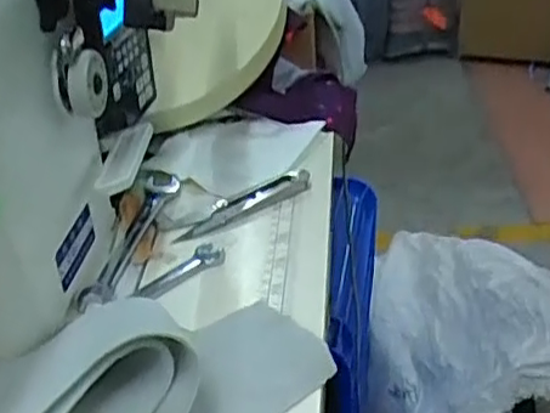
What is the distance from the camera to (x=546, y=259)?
1.448 m

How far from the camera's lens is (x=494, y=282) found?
937 millimetres

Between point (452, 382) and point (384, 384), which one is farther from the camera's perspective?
point (384, 384)

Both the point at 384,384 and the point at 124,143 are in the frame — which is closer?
the point at 124,143

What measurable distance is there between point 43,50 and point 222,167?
0.184 metres

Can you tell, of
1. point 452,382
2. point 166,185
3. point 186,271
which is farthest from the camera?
point 452,382

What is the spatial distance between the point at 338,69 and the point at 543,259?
0.860 m

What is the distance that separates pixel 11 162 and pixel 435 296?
75.3 cm

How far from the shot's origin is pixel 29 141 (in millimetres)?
400

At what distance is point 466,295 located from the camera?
98.6cm

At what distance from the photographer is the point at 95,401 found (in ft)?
1.209

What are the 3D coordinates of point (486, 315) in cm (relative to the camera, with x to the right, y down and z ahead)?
(26.7, 13.7, 92.7)

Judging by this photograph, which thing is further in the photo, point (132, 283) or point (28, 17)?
point (132, 283)

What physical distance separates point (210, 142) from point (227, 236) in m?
0.110

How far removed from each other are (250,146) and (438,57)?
1308mm

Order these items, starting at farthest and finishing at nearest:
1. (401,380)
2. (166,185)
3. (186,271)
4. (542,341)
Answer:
1. (401,380)
2. (542,341)
3. (166,185)
4. (186,271)

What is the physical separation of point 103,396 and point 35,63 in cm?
18.4

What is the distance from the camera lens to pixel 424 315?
3.350 ft

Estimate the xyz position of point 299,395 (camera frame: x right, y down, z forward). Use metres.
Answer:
(0.013, 0.100, 0.385)

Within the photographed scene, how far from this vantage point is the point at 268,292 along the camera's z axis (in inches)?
17.69

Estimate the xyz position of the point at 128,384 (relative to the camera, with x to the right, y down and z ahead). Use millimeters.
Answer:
(-75, 91, 366)

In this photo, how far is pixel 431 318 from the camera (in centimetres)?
101.0

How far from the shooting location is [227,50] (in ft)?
1.862
